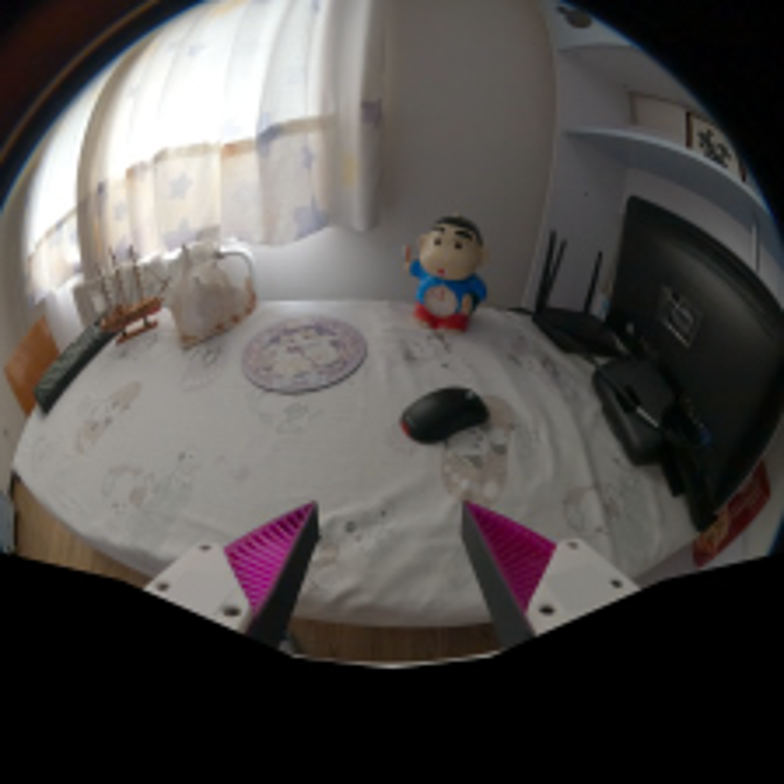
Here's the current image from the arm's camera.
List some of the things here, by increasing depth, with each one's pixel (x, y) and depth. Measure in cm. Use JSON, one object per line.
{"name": "black computer mouse", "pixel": [439, 414], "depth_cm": 39.7}
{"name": "cartoon boy figurine", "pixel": [453, 253], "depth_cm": 47.3}
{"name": "round placemat", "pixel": [313, 351], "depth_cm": 51.7}

